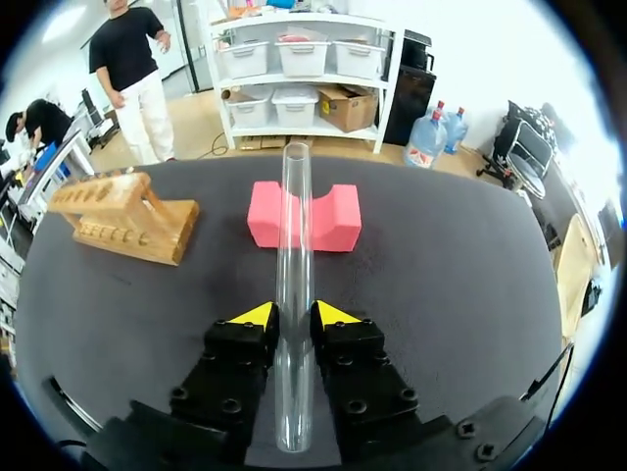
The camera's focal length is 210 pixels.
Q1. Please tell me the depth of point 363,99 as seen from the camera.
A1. The distance between the lens and point 363,99 is 45.1 inches.

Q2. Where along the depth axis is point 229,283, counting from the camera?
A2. Relative to the camera, point 229,283 sits at a depth of 6.3 inches.

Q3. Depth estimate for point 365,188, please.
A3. The z-distance from the camera to point 365,188 is 8.5 inches.

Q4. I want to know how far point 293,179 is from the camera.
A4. The range from the camera to point 293,179 is 6.0 inches.

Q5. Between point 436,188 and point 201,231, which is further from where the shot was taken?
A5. Between point 201,231 and point 436,188, the more distant from the lens is point 436,188.

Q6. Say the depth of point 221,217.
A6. From the lens, point 221,217 is about 7.8 inches away.

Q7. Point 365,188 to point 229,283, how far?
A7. The real-world distance between point 365,188 and point 229,283 is approximately 6.6 inches.

